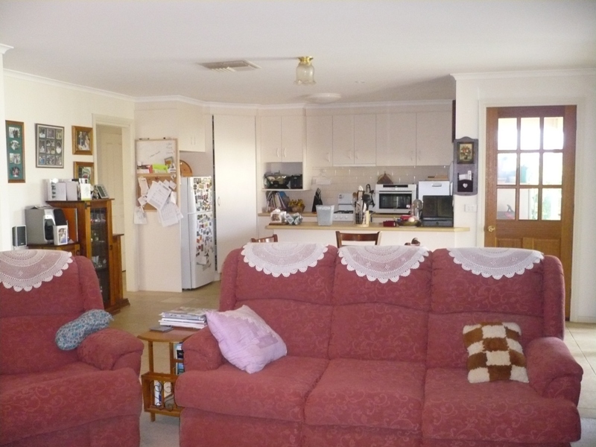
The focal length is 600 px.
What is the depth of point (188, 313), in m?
3.792
